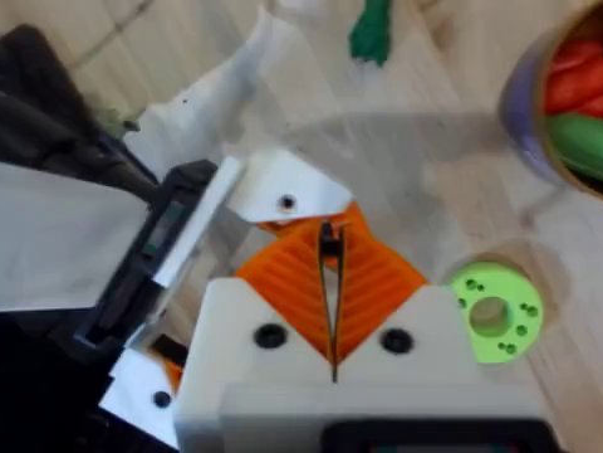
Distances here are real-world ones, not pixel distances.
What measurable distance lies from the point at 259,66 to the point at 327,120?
0.073 meters

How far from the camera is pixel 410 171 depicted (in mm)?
391

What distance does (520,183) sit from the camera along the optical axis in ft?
1.256

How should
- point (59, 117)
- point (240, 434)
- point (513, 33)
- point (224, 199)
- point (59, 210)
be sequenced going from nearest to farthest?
1. point (240, 434)
2. point (59, 210)
3. point (224, 199)
4. point (513, 33)
5. point (59, 117)

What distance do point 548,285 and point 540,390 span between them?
103 mm

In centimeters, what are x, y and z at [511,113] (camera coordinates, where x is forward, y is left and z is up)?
(33.9, -15.9, 8.5)

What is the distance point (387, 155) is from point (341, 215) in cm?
18.3

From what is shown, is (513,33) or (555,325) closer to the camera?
(513,33)

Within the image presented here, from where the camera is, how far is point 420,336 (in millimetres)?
143

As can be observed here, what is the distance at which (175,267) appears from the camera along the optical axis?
0.712 feet

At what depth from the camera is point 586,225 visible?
384 millimetres

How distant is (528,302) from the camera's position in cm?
38.2

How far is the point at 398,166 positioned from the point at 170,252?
236mm

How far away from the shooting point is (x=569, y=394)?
16.38 inches

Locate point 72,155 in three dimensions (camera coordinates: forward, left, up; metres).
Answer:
(0.226, 0.110, 0.034)

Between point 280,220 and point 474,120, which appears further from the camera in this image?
point 474,120

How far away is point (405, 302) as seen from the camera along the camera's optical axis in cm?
16.1
